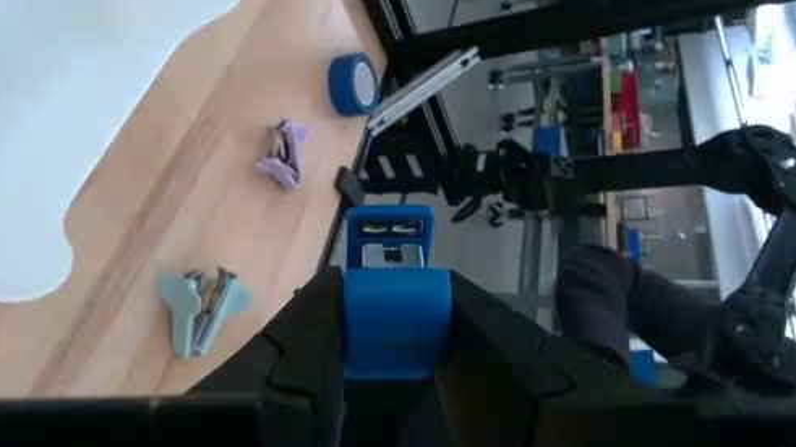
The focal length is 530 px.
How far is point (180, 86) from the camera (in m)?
0.333
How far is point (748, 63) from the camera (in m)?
4.075
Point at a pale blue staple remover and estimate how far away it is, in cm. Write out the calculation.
Location: (203, 300)
Edge pixels: (173, 317), (250, 300)
Span in pixels = √((250 - 173)² + (317 - 300)²) = 79 px
True span ≈ 4.9 cm
Depth = focal length · true span / span in pixels = 530 · 4.9 / 79 = 32.9 cm
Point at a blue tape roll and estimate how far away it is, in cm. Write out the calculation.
Location: (354, 89)
Edge pixels: (353, 54), (353, 115)
Span in pixels = 115 - 54 = 61 px
True span ≈ 5.9 cm
Depth = focal length · true span / span in pixels = 530 · 5.9 / 61 = 51.3 cm
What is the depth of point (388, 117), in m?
0.591
